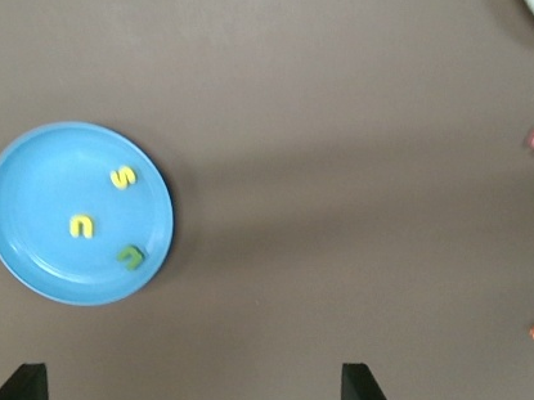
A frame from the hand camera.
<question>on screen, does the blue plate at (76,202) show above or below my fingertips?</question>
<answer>above</answer>
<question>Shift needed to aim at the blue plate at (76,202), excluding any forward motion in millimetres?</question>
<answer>154 left / 11 up</answer>
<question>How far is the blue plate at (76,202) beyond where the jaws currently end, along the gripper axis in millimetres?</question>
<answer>376</answer>
